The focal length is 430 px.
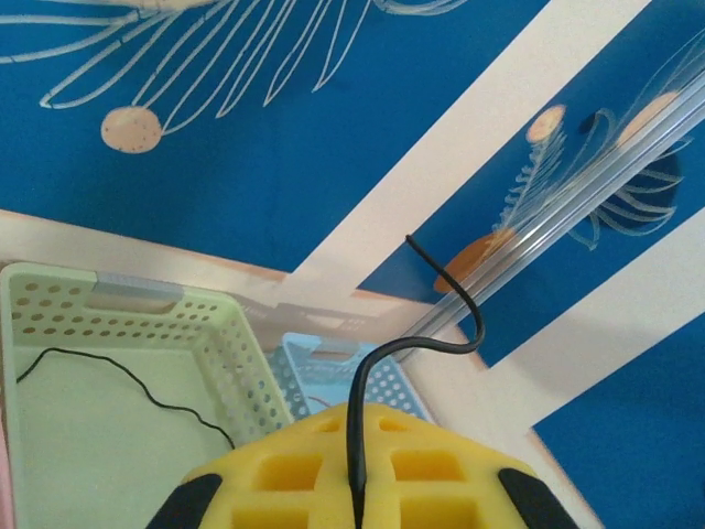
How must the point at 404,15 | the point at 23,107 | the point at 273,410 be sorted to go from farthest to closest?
the point at 273,410
the point at 404,15
the point at 23,107

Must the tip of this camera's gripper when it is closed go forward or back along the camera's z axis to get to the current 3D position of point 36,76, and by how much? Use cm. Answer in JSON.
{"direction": "forward", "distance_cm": 13.5}

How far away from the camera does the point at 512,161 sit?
535 millimetres

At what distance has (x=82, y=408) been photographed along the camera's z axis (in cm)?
34.3

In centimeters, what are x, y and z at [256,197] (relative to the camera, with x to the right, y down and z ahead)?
(-8.3, -5.7, 37.2)

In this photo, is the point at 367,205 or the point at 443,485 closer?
the point at 443,485

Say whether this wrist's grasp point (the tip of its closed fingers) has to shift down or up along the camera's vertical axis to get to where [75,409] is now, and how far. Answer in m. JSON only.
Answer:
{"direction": "down", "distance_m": 0.080}

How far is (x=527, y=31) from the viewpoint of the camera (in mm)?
378

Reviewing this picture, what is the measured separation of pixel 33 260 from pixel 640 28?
2.004 ft

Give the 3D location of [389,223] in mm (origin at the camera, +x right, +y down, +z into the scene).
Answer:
(42, -47, 505)

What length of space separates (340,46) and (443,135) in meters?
0.16

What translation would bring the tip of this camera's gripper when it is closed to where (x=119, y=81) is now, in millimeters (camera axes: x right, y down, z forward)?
(-137, -141, 155)

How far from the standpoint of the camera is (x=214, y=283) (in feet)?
1.42

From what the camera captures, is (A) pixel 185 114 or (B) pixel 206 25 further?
(A) pixel 185 114

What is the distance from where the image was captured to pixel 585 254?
689 millimetres

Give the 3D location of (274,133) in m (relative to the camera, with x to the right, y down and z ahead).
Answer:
(-0.060, -0.099, 0.331)

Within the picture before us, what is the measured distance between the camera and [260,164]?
13.68 inches

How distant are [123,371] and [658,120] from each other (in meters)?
0.77

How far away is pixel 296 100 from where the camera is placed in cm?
31.8

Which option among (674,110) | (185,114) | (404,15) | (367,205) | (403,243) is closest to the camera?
(185,114)

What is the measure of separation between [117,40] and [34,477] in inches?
11.24

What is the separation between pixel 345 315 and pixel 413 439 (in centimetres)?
56.1

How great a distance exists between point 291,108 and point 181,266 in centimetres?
17.4

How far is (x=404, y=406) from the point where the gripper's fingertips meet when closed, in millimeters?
514

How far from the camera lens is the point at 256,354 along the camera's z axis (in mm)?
423

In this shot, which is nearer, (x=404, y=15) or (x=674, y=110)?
(x=404, y=15)

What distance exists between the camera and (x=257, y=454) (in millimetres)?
70
